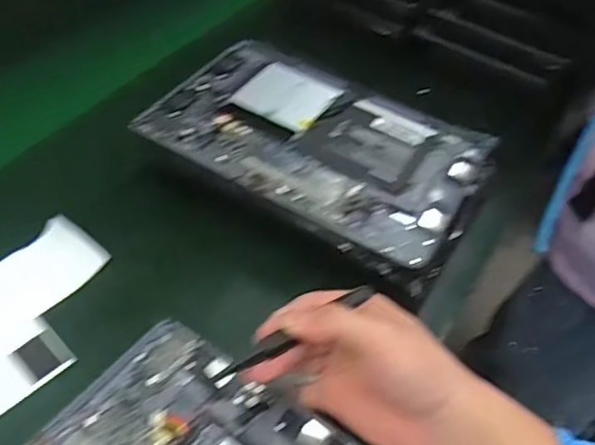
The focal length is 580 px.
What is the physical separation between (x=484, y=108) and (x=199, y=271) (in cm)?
40.9

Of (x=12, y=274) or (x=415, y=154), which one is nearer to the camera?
(x=12, y=274)

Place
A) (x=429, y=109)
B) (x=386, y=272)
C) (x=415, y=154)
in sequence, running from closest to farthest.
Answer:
(x=386, y=272) → (x=415, y=154) → (x=429, y=109)

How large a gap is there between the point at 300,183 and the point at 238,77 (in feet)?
0.454

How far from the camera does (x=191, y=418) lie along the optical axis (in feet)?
1.131

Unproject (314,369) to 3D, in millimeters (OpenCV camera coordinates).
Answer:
(10, 90, 354)

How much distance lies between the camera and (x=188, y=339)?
1.249 ft

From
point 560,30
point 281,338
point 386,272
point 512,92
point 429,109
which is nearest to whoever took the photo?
point 281,338

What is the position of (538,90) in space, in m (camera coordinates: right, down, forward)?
(0.261, -0.143, 0.629)

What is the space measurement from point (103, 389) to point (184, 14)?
0.484 metres

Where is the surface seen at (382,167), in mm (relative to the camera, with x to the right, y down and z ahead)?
(69, -45, 466)

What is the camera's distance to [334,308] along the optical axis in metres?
0.329

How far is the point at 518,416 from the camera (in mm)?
321

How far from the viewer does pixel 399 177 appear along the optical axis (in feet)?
1.530

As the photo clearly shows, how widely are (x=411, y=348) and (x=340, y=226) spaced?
0.403ft

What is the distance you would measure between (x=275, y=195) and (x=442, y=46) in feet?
1.130

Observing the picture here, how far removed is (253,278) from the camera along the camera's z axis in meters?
0.452

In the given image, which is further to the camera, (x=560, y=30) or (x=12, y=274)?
(x=560, y=30)

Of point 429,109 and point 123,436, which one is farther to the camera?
point 429,109

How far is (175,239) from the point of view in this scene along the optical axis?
46.2 centimetres

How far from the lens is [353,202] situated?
1.436 feet

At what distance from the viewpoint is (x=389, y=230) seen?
1.388 feet

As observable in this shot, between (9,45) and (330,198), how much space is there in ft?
1.466
